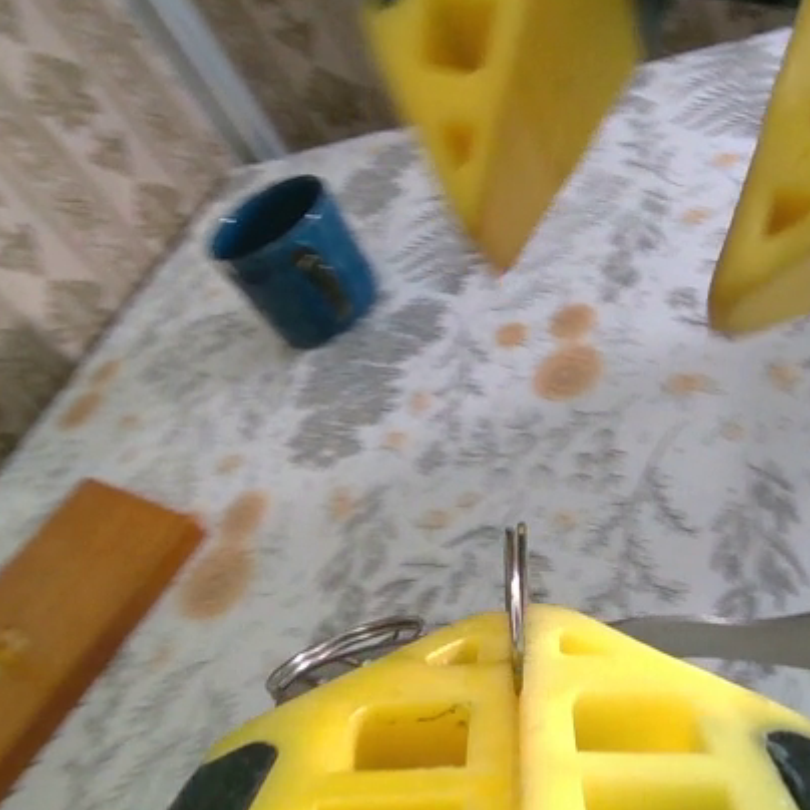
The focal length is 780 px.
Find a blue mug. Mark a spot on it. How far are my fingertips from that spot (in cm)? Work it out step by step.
Where the fingertips would meet: at (521, 650), depth: about 9.4 cm
Blue mug: at (287, 247), depth: about 47.7 cm
Ahead = object depth - fingertip depth = 47.7 - 9.4 = 38.3 cm
Right of the fingertips: about -13.5 cm
Down from the fingertips: about -10.5 cm
Distance = sqrt(ahead^2 + right^2 + down^2) = sqrt(38.3^2 + (-13.5)^2 + (-10.5)^2) = 41.9 cm
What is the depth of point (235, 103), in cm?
82.7
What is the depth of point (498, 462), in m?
0.402
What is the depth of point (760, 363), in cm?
38.1
